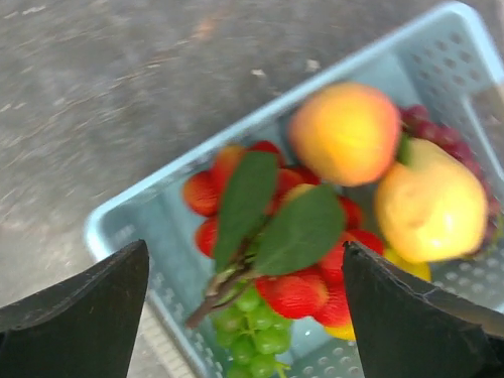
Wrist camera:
The side offset from the fingertips to the light-blue basket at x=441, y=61 works out to 14.9cm to the right.
The axial distance from the jaws to the light-blue basket is 18.9cm.
